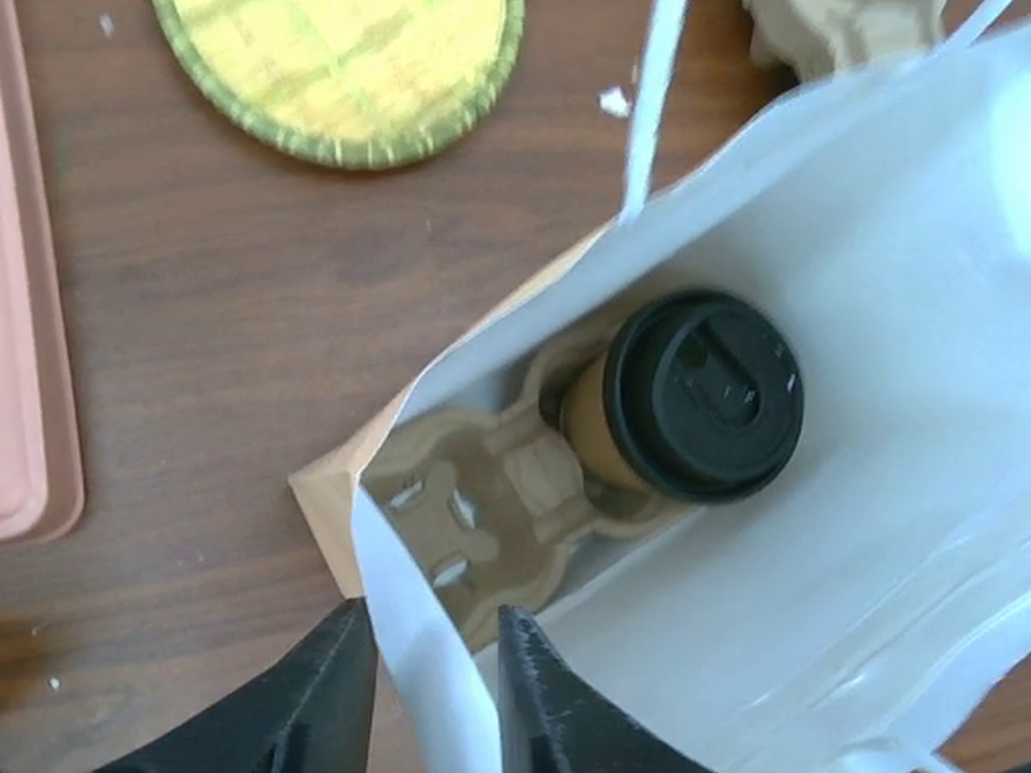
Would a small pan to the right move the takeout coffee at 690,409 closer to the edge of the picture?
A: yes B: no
B
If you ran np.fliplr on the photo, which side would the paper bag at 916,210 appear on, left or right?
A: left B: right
A
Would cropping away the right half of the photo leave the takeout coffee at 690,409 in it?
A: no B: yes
A
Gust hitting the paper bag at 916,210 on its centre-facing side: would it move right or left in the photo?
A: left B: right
B
